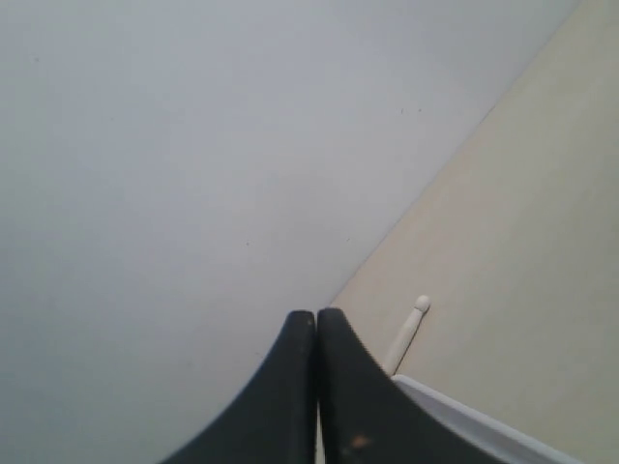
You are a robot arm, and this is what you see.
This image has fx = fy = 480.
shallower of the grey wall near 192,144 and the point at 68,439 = The grey wall near 192,144.
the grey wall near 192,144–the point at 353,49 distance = 243 mm.
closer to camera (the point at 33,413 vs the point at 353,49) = The point at 353,49.
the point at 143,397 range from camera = 777 mm.
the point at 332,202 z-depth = 684 mm.
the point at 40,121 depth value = 609 mm.
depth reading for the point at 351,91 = 629 mm.
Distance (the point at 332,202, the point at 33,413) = 588 mm.
